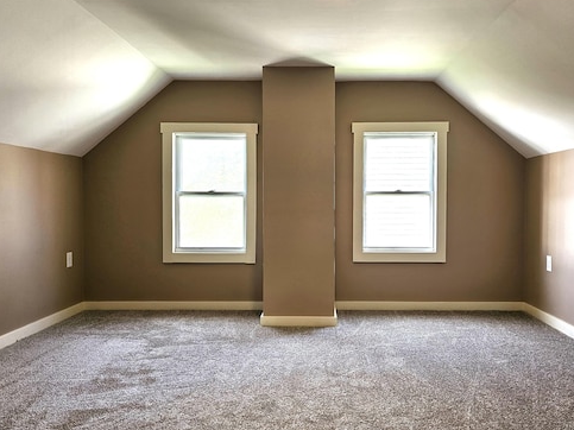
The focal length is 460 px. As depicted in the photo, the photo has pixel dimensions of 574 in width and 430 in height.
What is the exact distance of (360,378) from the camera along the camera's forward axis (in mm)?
2824

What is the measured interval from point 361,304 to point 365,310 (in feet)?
0.23

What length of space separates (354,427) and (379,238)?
103 inches

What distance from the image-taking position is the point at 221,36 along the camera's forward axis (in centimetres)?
333

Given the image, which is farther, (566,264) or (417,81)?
(417,81)

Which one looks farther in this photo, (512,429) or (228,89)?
(228,89)

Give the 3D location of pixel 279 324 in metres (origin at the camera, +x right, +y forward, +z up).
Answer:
(-0.06, 4.04, -0.96)

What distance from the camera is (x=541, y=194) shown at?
13.7 ft

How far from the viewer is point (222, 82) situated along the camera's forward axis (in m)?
4.60

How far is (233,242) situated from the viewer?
473cm

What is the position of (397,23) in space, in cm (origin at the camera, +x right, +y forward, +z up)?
(74, 304, 128)

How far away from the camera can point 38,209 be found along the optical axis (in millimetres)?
4030

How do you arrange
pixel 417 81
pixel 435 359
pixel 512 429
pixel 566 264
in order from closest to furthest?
pixel 512 429 → pixel 435 359 → pixel 566 264 → pixel 417 81

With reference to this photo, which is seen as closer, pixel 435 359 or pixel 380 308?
pixel 435 359

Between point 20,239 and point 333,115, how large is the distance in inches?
109

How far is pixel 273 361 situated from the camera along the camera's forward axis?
124 inches

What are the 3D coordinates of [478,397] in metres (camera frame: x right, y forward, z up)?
(1.06, 2.52, -1.01)

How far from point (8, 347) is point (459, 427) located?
10.4 ft

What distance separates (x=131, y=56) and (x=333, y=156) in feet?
6.00

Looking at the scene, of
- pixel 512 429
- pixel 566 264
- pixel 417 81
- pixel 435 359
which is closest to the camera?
pixel 512 429

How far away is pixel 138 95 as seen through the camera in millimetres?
4357

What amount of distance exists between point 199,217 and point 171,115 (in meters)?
1.06

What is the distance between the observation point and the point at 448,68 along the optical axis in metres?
3.98
